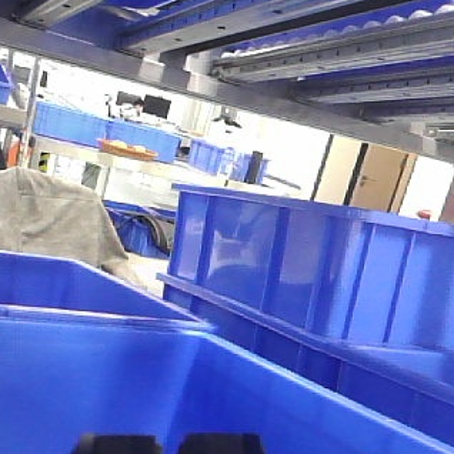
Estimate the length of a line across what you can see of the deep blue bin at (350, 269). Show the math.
True size ~ 14.8 cm
Edge pixels: (339, 339), (360, 209)
Apparent size = sqrt((360 - 339)**2 + (339 - 209)**2) = 132 px
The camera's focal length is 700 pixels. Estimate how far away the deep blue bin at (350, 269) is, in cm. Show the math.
Distance = focal length * true size / apparent size = 700 * 14.8 / 132 = 78.5 cm
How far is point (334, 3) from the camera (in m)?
0.63
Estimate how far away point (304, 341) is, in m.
0.80
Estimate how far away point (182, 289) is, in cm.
104.1
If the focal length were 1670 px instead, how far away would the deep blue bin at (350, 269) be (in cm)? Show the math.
Distance = focal length * true size / apparent size = 1670 * 14.8 / 132 = 187.2 cm
